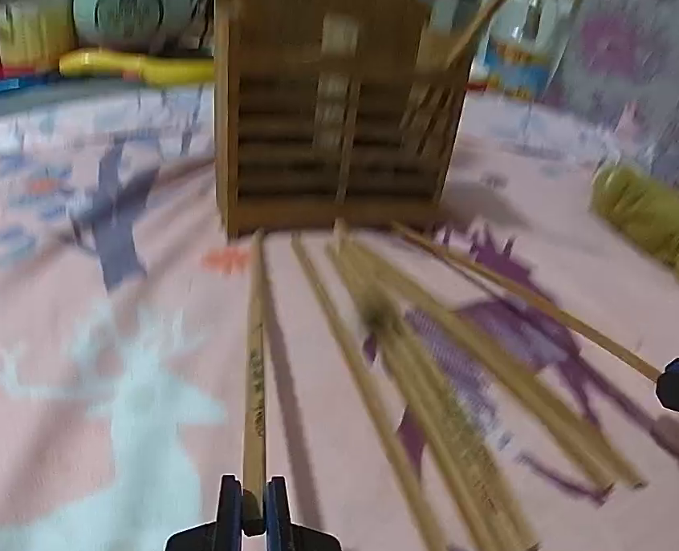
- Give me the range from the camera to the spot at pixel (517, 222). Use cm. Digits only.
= 37.9
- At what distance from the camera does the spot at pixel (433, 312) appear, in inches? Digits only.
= 10.3
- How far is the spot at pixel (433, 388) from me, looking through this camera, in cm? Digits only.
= 21.2
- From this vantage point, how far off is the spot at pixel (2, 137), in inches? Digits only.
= 15.5
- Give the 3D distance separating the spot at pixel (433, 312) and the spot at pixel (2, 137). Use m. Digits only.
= 0.429
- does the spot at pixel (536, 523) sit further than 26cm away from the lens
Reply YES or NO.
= NO
